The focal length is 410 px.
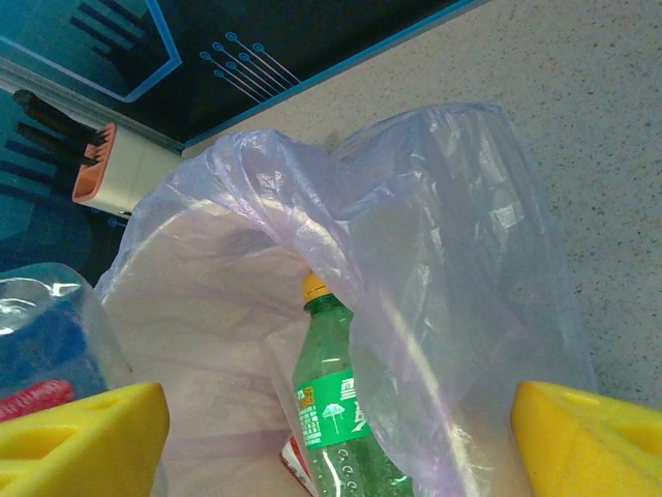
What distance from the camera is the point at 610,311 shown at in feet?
1.041

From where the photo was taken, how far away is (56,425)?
7.0 centimetres

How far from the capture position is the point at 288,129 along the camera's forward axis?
675 mm

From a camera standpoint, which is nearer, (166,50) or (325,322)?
(325,322)

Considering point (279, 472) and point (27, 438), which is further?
point (279, 472)

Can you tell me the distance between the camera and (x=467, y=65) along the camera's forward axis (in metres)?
0.468

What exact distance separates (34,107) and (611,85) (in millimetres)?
717

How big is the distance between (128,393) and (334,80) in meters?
0.621

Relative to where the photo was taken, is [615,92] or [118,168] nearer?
[615,92]

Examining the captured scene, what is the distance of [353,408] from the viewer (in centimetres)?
19.0

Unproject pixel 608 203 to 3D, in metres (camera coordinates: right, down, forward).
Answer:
(0.232, -0.041, 0.337)

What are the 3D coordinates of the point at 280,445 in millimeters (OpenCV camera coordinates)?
(-42, 157, 328)

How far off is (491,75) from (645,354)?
31.4 cm

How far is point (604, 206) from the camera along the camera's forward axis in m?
0.338

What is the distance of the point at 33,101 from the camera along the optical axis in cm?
57.7

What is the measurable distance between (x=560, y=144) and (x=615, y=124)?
0.146 feet

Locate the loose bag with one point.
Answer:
(434, 228)

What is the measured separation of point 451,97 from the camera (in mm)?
471
